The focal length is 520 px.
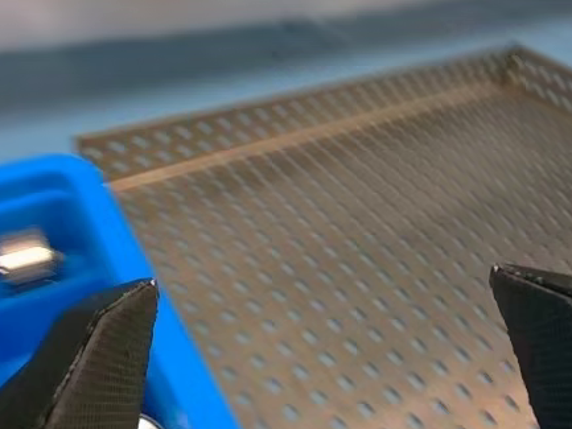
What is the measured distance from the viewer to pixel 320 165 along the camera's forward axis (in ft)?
1.27

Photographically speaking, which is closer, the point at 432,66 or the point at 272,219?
the point at 272,219

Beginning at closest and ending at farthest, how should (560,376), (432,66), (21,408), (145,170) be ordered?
(21,408) → (560,376) → (145,170) → (432,66)

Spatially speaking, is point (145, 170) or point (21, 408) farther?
point (145, 170)

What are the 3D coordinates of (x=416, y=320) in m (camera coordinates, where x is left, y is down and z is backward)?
(-0.069, 0.056, -0.278)

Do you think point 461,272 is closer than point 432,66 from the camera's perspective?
Yes

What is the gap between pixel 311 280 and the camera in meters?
0.29

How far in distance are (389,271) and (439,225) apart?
0.197 ft

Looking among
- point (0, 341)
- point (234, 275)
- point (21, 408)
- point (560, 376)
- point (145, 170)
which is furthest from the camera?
point (145, 170)

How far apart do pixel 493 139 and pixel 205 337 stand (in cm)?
29.9

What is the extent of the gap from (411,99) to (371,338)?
10.75 inches

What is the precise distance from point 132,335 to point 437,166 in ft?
1.12

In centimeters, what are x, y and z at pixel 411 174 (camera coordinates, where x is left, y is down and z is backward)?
(-9.2, -2.9, -38.6)

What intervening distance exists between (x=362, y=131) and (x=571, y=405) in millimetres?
362

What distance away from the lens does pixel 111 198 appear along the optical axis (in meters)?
0.25

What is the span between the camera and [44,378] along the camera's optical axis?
0.218 ft

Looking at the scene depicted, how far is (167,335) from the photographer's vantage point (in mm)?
198

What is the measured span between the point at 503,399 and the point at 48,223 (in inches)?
9.64

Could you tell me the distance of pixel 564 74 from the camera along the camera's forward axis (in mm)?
485

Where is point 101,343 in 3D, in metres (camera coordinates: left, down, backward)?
(0.027, 0.019, -0.076)

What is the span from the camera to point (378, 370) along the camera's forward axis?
251 millimetres

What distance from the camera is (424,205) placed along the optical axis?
0.36 meters

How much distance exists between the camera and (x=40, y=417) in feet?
0.20
